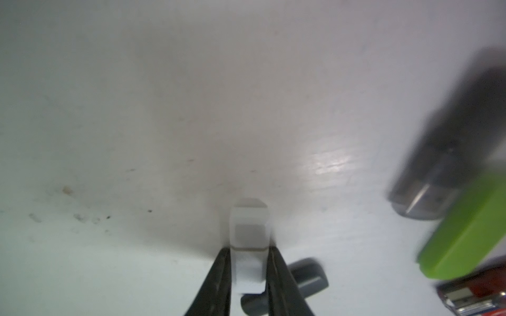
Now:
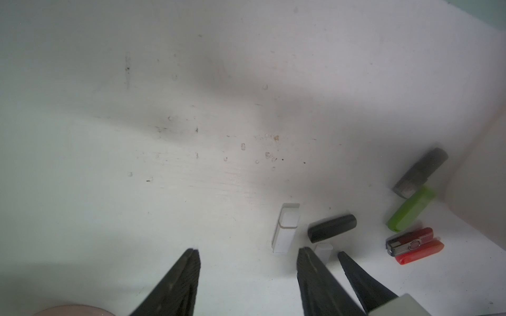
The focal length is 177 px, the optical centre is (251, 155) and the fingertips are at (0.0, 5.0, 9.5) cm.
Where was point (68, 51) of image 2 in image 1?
out of view
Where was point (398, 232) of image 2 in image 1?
[444, 278]
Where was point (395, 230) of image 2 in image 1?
[433, 277]
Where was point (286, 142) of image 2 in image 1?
[88, 191]
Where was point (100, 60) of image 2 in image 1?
out of view
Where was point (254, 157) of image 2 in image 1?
[65, 226]
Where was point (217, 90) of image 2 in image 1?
out of view
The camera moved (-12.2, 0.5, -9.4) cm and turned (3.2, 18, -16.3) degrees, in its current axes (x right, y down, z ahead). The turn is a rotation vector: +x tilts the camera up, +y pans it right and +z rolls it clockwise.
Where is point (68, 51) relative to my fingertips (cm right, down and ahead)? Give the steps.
Same point in image 1: out of view, so can't triangulate
Depth ≈ 10.1 cm
Right of the camera ≈ -10.5 cm
Down from the camera ≈ -5.6 cm
From the fingertips = (right, down, depth) - fingertips = (-10.5, -5.6, 10.1) - (0.0, 5.0, 9.5) = (-10.5, -10.6, 0.6) cm
Is that point where the fingertips would close? no
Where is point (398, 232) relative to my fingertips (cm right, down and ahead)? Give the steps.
Same point in image 1: (444, 278)
Lens distortion: small
With the camera's turn undone = (444, 278) rotated by (-3.2, -18, 16.3) degrees = (324, 300)
Disparity in x = 324 - 398 = -74 px
Pixels from centre = 324 - 251 = 73 px
Depth = (focal length · move right - pixels from centre · move ahead) / disparity = (177 · (-12.2) - 73 · (-9.4)) / (-74) = (-2159.4 - (-686.2)) / (-74) = -1473.2 / (-74) = 19.9 cm
Right of the camera ≈ 16.5 cm
Down from the camera ≈ 8.0 cm
From the fingertips = (right, down, depth) - fingertips = (16.5, 8.0, 19.9) - (0.0, 5.0, 9.5) = (16.5, 3.0, 10.4) cm
Is that point where the fingertips would close? no
